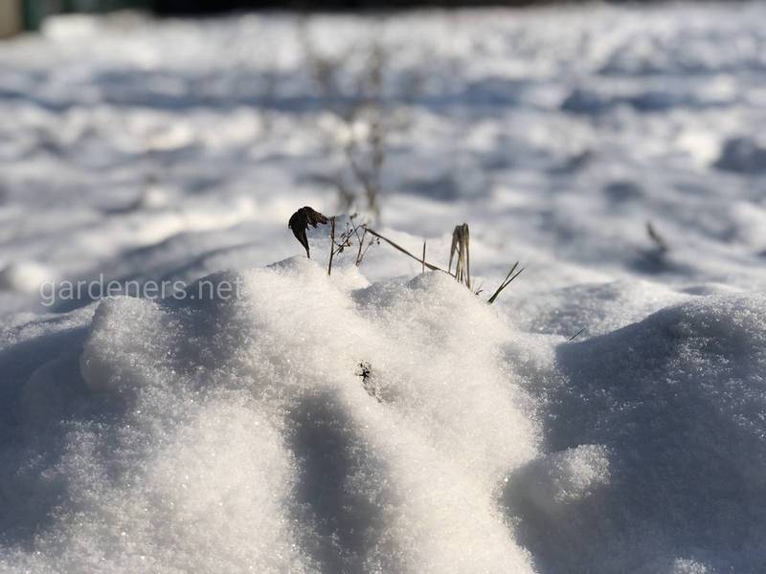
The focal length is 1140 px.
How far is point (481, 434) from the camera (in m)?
0.670
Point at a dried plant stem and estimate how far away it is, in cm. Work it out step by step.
Position in the image: (405, 251)
Edges: (364, 227), (450, 274)
Span in the image = sqrt((450 - 364)^2 + (274 - 227)^2) = 98 px
Actual span: about 6.6 cm
Distance = focal length * actual span / span in the image = 1140 * 6.6 / 98 = 76.8 cm
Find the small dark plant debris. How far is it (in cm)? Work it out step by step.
Position in the image: (304, 224)
Edges: (306, 256), (309, 208)
Span in the image = sqrt((309 - 306)^2 + (256 - 208)^2) = 48 px
Actual span: about 3.2 cm
Distance = focal length * actual span / span in the image = 1140 * 3.2 / 48 = 76.0 cm
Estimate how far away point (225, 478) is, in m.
0.631
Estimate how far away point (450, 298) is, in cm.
73.9
